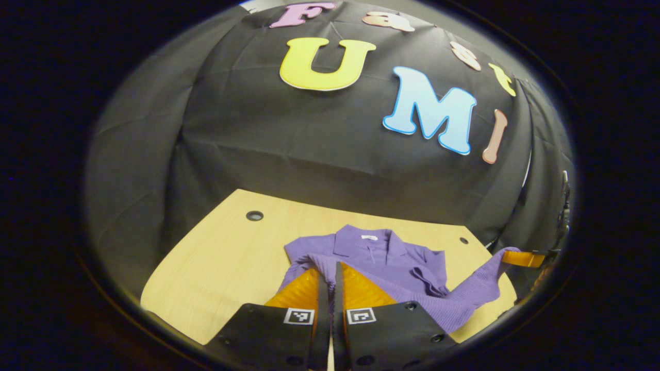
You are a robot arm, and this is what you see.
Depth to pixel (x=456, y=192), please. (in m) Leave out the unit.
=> 0.594
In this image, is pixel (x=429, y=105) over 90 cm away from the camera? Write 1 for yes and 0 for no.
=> 0
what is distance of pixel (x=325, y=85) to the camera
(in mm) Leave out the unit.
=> 489
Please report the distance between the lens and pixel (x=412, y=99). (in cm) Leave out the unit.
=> 46.8
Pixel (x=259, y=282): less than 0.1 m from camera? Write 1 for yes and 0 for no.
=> 0
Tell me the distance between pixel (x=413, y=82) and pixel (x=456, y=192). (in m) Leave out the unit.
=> 0.567
